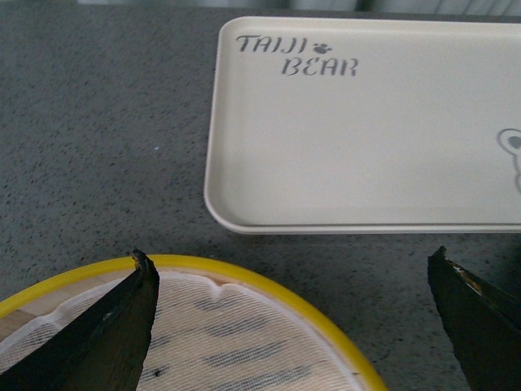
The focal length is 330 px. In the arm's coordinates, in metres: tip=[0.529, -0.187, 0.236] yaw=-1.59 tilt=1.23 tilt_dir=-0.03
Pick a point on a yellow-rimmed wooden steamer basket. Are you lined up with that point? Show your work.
Yellow-rimmed wooden steamer basket: pixel (232, 330)
Where the gripper would land if lowered vertically: (274, 328)
Error right in the picture ≈ -0.019 m
Error up in the picture ≈ 0.004 m
Picture right, in the arm's axes = (cos(yaw), sin(yaw)) = (cos(-1.59), sin(-1.59)) = (-0.019, -1.000)
Picture up, in the arm's axes = (-sin(yaw), cos(yaw)) = (1.000, -0.019)
Move = error right × picture right + error up × picture up = -0.019 × (-0.019, -1.000) + 0.004 × (1.000, -0.019) = (0.004, 0.019) m
Goal = tip + move = (0.529, -0.187) + (0.004, 0.019) = (0.533, -0.168) m
Distance to move = √(0.004² + 0.019²) = 0.019 m
Lined up (within 0.02 m)? 0.019 < 0.02, so yes
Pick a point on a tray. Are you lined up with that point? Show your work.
Tray: pixel (353, 126)
Where the gripper would land if lowered vertically: (274, 328)
Error right in the picture ≈ 0.078 m
Error up in the picture ≈ 0.190 m
Picture right, in the arm's axes = (cos(yaw), sin(yaw)) = (cos(-1.59), sin(-1.59)) = (-0.019, -1.000)
Picture up, in the arm's axes = (-sin(yaw), cos(yaw)) = (1.000, -0.019)
Move = error right × picture right + error up × picture up = 0.078 × (-0.019, -1.000) + 0.190 × (1.000, -0.019) = (0.189, -0.082) m
Goal = tip + move = (0.529, -0.187) + (0.189, -0.082) = (0.718, -0.269) m
Distance to move = √(0.189² + (-0.082)²) = 0.206 m
Lined up (within 0.02 m)? 0.206 ≥ 0.02, so no
